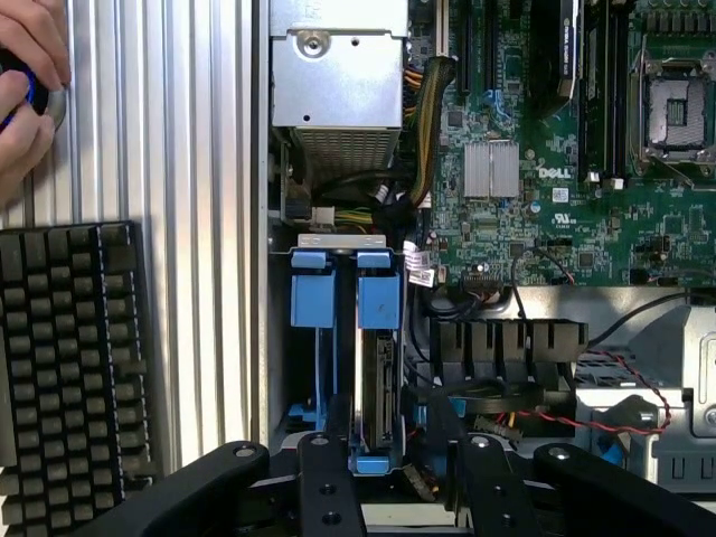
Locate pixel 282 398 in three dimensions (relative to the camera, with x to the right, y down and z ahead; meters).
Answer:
(-0.045, 0.075, 0.264)

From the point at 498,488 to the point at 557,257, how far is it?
0.315 m

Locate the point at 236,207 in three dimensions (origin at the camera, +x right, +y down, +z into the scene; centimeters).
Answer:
(-10.5, -5.8, 38.4)

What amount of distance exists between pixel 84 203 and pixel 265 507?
37.5 centimetres

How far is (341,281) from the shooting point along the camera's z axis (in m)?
0.246

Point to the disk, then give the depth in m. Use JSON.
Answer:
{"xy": [377, 386], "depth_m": 0.232}

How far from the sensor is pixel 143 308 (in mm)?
370

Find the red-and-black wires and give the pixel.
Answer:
(668,412)

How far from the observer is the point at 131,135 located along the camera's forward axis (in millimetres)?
379

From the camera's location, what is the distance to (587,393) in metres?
0.287

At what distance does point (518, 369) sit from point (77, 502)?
1.193ft

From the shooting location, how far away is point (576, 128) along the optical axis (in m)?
0.361

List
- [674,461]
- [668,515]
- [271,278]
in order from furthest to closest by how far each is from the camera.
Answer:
[674,461] > [271,278] > [668,515]

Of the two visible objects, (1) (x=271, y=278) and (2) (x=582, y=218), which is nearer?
(1) (x=271, y=278)

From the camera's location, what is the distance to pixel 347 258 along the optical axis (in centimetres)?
24.4

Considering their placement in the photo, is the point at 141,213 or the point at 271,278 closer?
the point at 271,278

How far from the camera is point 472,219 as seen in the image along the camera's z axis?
362 mm

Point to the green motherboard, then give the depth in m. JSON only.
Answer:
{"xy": [538, 144], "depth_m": 0.360}

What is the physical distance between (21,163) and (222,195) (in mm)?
154

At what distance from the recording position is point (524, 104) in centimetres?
35.9
